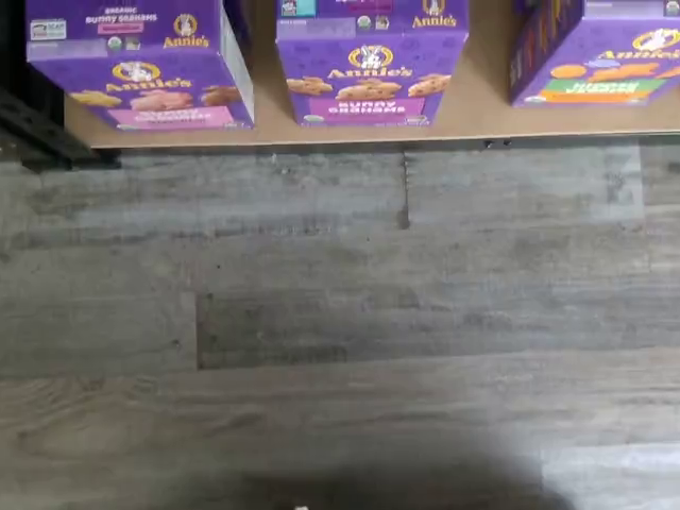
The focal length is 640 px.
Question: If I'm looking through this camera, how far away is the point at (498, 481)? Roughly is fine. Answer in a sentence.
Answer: The picture puts the point at (498, 481) at a depth of 684 mm.

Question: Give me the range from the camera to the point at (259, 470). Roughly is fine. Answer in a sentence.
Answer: Looking through the camera, the point at (259, 470) is about 687 mm away.

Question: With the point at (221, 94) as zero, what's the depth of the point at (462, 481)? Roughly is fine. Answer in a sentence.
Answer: From the camera, the point at (462, 481) is more distant than the point at (221, 94) by 143 mm.

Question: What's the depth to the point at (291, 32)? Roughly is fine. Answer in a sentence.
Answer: The distance between the lens and the point at (291, 32) is 458 mm.

